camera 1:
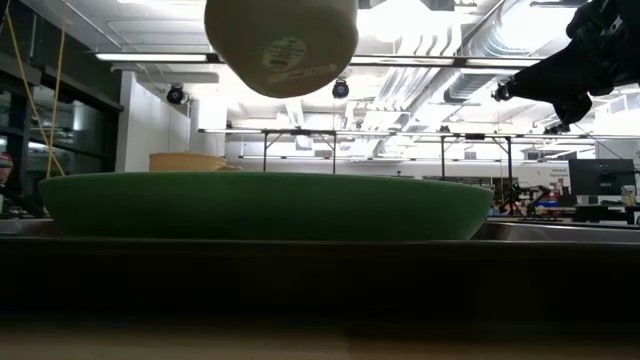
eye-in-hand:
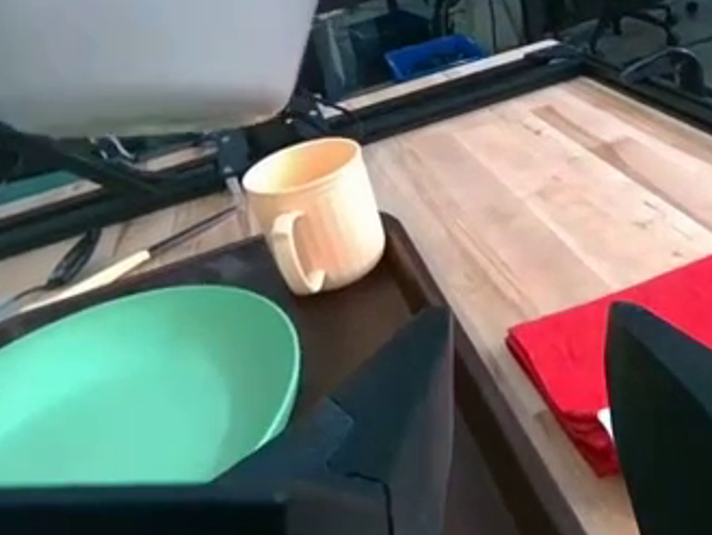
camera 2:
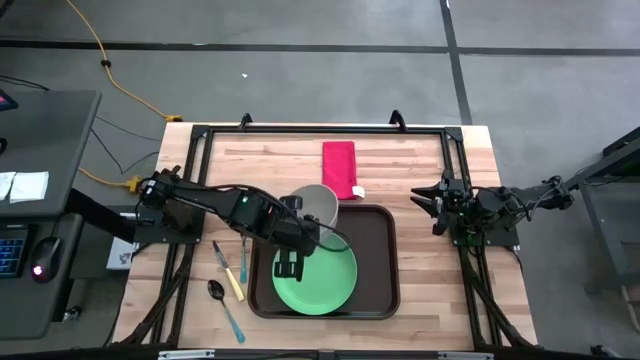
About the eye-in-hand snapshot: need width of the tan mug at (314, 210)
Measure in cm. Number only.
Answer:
8.6
